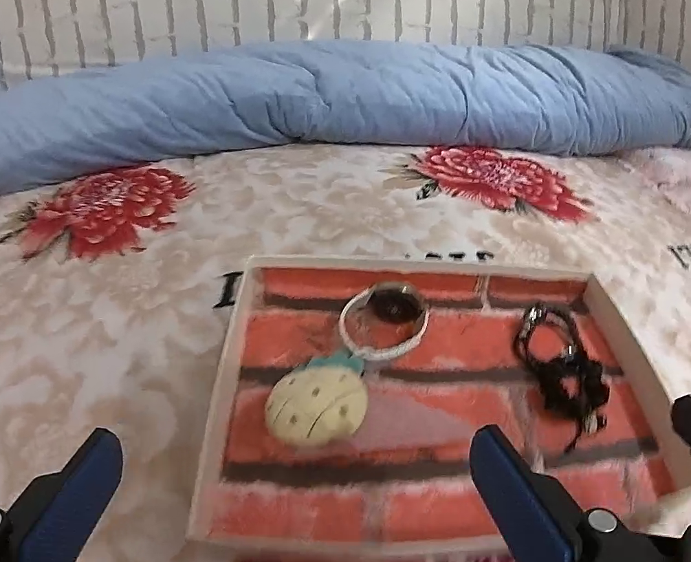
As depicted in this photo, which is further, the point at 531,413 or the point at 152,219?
the point at 152,219

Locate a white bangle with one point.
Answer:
(382, 323)

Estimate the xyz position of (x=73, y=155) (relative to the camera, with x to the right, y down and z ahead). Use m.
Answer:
(-0.433, -0.216, 0.568)

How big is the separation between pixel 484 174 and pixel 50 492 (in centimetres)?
65.3

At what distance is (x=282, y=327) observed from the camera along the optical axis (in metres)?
0.34

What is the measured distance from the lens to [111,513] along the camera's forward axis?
0.20m

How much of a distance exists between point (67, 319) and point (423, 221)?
0.39m

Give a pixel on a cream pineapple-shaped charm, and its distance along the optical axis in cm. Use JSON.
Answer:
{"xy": [313, 401], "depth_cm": 22.9}

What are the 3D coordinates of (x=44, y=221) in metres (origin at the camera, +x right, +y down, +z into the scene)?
(-0.414, -0.092, 0.482)

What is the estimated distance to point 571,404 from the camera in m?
0.27

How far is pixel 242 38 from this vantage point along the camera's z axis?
0.91 metres

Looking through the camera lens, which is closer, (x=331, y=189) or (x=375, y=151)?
(x=331, y=189)

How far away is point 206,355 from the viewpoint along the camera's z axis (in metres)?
0.31

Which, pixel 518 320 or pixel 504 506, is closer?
pixel 504 506

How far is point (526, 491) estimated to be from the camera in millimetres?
79

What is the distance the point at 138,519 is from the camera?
19.7cm

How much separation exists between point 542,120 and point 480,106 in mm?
131

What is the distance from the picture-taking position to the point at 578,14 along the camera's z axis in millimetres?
981

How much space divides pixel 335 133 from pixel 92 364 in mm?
517
